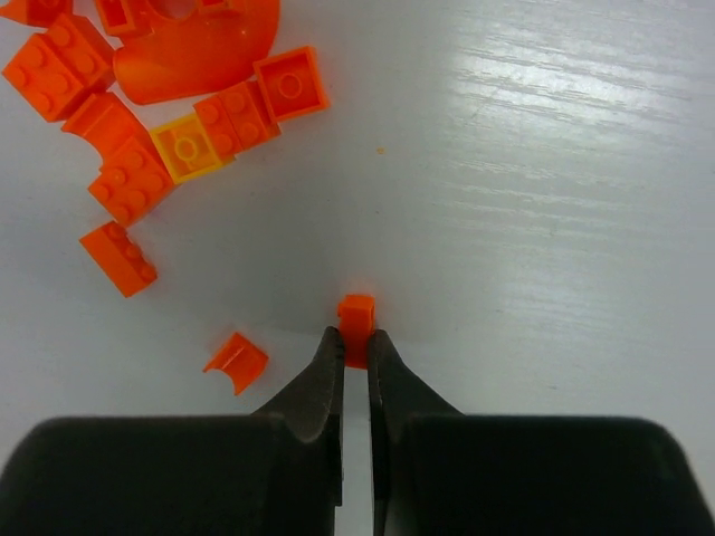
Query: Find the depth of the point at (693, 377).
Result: 15.1cm.
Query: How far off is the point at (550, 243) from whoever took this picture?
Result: 13.6cm.
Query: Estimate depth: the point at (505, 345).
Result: 15.1cm.
